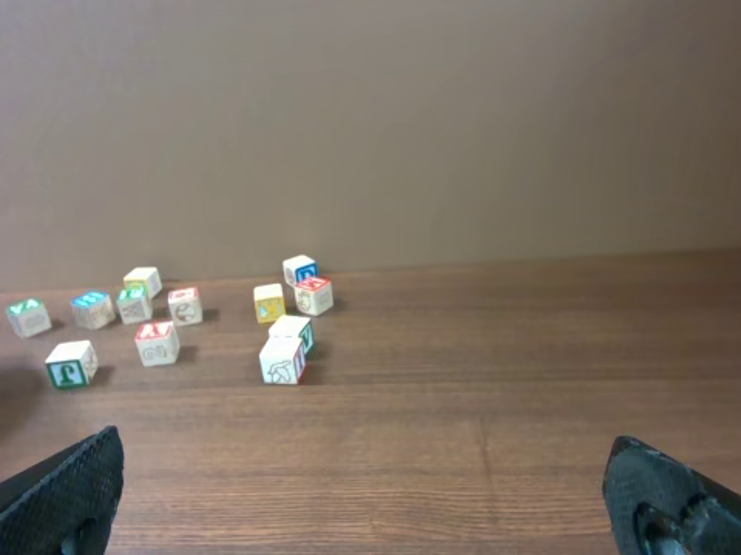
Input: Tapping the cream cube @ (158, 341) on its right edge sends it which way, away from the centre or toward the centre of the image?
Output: Away from the centre.
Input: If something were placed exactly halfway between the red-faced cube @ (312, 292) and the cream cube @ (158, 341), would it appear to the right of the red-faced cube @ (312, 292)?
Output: No.
